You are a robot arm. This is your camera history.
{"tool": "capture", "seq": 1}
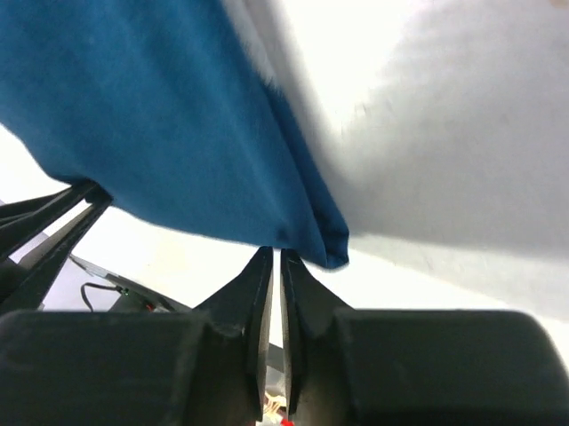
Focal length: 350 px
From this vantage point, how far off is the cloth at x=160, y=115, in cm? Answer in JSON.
{"estimate_cm": 12.5}
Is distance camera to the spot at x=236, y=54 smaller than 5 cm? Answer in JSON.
{"estimate": false}
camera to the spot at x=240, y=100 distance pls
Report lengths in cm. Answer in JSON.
{"estimate_cm": 9.9}
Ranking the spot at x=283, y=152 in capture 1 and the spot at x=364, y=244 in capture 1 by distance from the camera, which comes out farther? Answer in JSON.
{"estimate": "spot at x=364, y=244 in capture 1"}
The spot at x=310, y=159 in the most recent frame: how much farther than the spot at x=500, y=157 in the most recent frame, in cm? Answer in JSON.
{"estimate_cm": 3.1}
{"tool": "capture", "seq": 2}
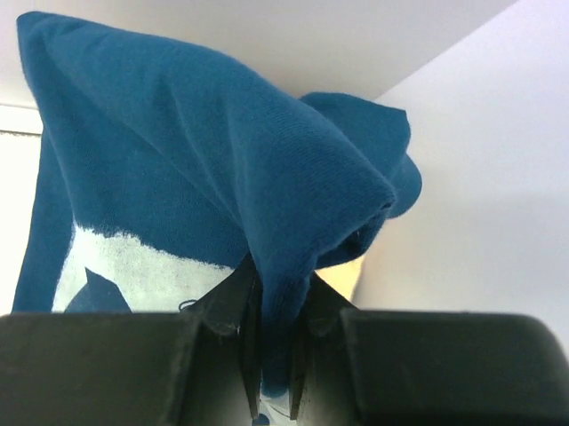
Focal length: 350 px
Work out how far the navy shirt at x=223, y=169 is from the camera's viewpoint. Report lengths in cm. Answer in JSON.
{"estimate_cm": 11.9}
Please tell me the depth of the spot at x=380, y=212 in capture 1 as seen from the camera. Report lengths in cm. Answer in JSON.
{"estimate_cm": 12.9}
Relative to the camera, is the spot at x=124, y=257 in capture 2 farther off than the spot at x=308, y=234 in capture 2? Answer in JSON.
{"estimate": true}
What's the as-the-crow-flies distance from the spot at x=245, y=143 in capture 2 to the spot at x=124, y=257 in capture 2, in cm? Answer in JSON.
{"estimate_cm": 9.3}
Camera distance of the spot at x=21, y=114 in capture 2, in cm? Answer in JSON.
{"estimate_cm": 28.9}
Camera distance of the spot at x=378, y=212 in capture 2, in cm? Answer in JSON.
{"estimate_cm": 8.9}
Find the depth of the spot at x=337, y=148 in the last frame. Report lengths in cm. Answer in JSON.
{"estimate_cm": 9.3}
